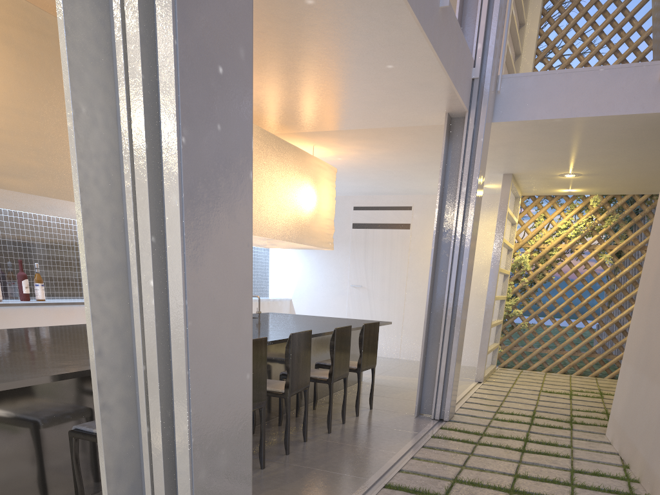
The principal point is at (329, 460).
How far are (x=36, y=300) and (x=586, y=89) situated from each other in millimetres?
2526

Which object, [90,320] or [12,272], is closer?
[90,320]

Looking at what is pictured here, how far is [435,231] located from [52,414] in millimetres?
1678

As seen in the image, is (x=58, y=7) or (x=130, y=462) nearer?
(x=58, y=7)

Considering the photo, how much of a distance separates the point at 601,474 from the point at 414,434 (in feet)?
2.32

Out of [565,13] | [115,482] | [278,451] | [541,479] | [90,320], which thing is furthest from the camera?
[565,13]

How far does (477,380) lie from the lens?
11.5ft

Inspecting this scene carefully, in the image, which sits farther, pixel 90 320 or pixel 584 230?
pixel 584 230

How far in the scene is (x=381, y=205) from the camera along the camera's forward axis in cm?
410

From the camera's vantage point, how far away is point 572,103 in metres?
2.05

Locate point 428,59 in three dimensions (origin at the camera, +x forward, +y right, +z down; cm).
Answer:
(160, 30, -121)

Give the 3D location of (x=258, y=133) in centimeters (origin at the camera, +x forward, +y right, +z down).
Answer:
(217, -29, -134)

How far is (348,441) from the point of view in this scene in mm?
2042

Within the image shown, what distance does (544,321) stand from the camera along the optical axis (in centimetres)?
401

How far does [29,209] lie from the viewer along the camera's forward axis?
179cm

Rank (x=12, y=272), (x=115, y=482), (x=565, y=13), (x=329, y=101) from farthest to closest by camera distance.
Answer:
(x=565, y=13), (x=12, y=272), (x=329, y=101), (x=115, y=482)

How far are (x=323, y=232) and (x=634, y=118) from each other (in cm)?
147

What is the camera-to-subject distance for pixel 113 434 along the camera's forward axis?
75cm

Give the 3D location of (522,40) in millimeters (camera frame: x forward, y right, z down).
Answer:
(3451, 1252, -2736)

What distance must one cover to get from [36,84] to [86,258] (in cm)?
101

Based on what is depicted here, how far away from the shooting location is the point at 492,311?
11.0 feet

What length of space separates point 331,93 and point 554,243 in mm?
2517

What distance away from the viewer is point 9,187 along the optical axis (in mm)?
1275
